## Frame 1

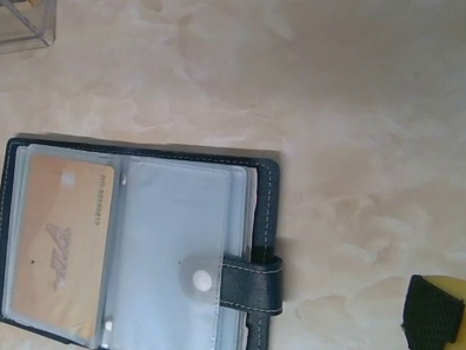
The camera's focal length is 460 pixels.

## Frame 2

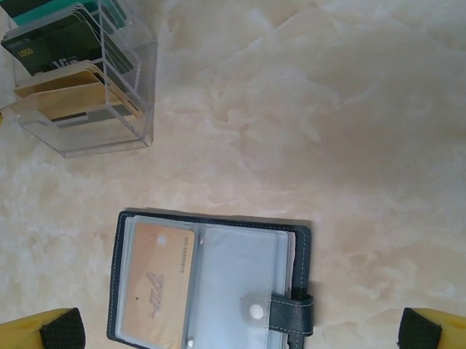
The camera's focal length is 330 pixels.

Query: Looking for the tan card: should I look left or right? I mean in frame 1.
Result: left
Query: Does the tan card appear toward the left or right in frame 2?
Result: left
